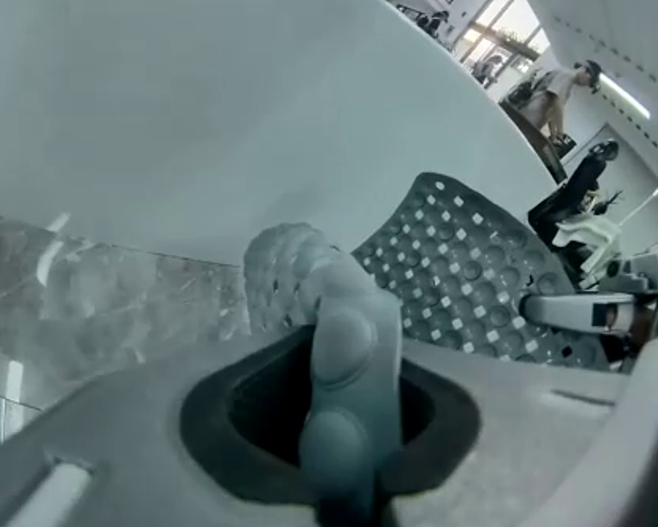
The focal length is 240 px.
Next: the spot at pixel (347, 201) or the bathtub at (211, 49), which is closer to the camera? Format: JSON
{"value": "bathtub at (211, 49)"}

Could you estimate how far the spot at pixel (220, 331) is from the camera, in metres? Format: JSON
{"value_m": 0.47}

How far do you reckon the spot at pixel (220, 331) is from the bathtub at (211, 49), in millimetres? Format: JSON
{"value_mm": 480}

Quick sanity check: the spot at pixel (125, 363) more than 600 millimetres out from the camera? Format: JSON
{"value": false}

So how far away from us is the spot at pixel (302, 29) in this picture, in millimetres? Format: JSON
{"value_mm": 172}

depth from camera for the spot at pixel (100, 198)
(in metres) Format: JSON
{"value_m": 0.30}

